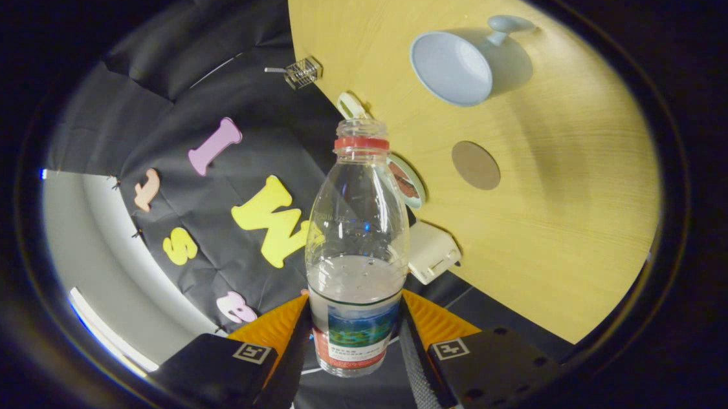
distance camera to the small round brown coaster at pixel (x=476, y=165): 13.2 inches
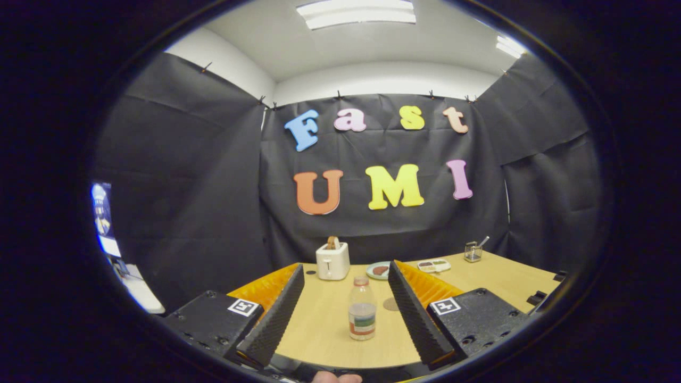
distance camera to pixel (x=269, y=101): 69.6 inches
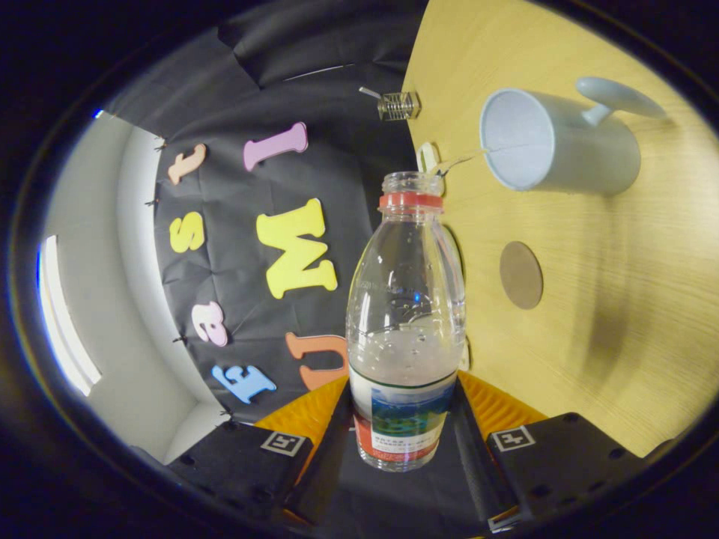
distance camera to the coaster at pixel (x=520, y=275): 12.1 inches
